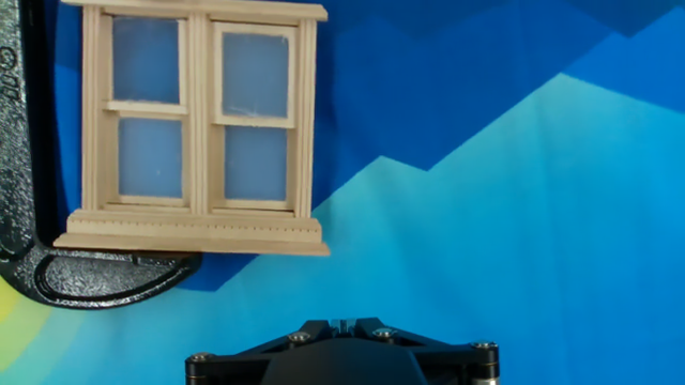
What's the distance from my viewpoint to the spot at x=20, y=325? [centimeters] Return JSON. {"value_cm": 32.1}
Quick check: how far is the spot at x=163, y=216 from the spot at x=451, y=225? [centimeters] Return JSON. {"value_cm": 18.2}
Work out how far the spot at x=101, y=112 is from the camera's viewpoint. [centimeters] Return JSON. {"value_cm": 28.7}
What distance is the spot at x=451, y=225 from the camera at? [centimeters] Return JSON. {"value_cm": 31.9}
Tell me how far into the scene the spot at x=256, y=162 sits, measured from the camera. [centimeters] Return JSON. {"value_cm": 30.4}
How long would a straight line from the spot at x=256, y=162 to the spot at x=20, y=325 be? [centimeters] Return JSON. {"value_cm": 19.3}
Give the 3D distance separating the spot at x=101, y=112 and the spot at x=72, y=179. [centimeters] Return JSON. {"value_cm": 4.8}
